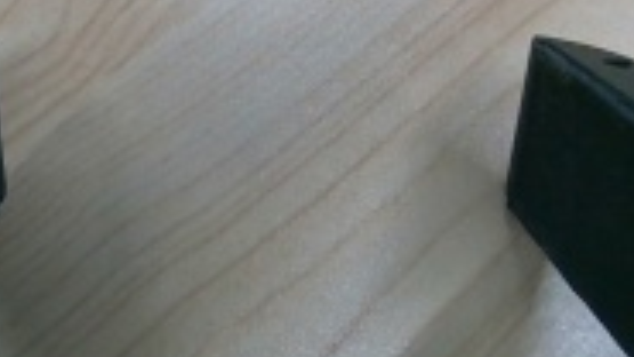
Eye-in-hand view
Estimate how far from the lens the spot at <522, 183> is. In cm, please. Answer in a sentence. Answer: Measured from the camera, the spot at <522, 183> is 10.5 cm away.
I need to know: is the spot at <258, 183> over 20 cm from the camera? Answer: No.
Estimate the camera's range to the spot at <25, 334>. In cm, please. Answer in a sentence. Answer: The distance from the camera to the spot at <25, 334> is 9.4 cm.
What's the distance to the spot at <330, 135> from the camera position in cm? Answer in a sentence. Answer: The spot at <330, 135> sits 11.0 cm from the camera.
